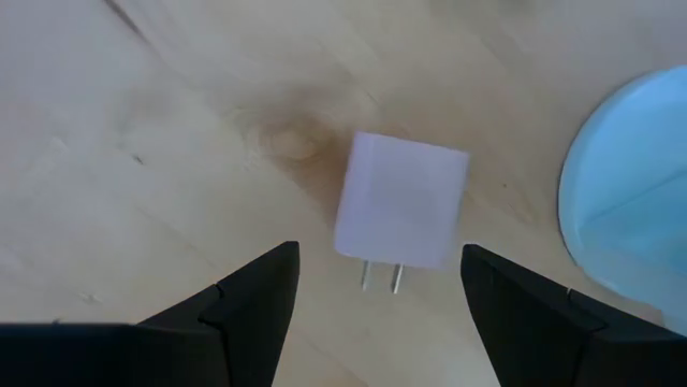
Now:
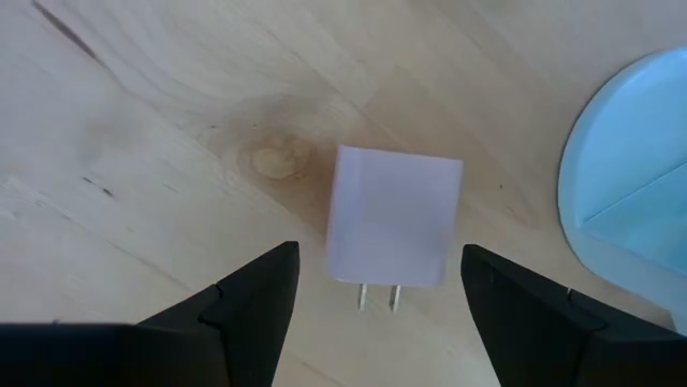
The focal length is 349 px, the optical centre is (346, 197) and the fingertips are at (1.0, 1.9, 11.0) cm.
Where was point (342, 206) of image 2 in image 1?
[354, 188]
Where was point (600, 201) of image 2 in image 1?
[598, 205]
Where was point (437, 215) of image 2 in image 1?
[441, 199]
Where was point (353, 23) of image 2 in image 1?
[376, 23]
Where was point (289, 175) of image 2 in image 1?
[307, 157]
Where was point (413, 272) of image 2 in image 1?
[416, 253]
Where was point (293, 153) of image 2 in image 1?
[312, 137]
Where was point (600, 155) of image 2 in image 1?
[601, 161]
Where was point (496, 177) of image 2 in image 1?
[499, 175]
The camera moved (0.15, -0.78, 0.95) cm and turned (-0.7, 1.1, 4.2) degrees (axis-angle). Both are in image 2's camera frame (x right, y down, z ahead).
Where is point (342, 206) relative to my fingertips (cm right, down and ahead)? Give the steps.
In image 1: (354, 188)
Lens distortion: small
With the camera's turn undone = (354, 188) rotated by (0.7, -1.1, -4.2) degrees = (346, 183)
Disparity in y = 183 − 206 = -23 px
Pixels from centre = 183 − 197 = -14 px
Depth = (focal length × move down − pixels from centre × move ahead) / disparity = (349 × (-0.78) − (-14) × 0.95) / (-23) = (-272.22 − (-13.3)) / (-23) = -258.92 / (-23) = 11.3 cm
Right of the camera = (x − centre x) × depth / focal length = (342 − 346) × 11.3 / 349 = -0.1 cm
Down from the camera = (y − centre y) × depth / focal length = (206 − 197) × 11.3 / 349 = 0.3 cm
From the fingertips = (right, down, depth) − fingertips = (-0.1, 0.3, 11.3) − (1.0, 1.9, 11.0) = (-1.1, -1.6, 0.3) cm
Between the fingers? maybe
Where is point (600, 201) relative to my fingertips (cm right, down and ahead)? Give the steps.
In image 1: (598, 205)
Lens distortion: small
With the camera's turn undone = (598, 205) rotated by (0.7, -1.1, -4.2) degrees = (588, 183)
Disparity in y = 183 − 201 = -18 px
Pixels from centre = 183 − 197 = -14 px
Depth = (focal length × move down − pixels from centre × move ahead) / disparity = (349 × (-0.78) − (-14) × 0.95) / (-18) = (-272.22 − (-13.3)) / (-18) = -258.92 / (-18) = 14.4 cm
Right of the camera = (x − centre x) × depth / focal length = (600 − 346) × 14.4 / 349 = 10.5 cm
Down from the camera = (y − centre y) × depth / focal length = (201 − 197) × 14.4 / 349 = 0.2 cm
From the fingertips = (right, down, depth) − fingertips = (10.5, 0.2, 14.4) − (1.0, 1.9, 11.0) = (9.5, -1.7, 3.4) cm
Between the fingers? no
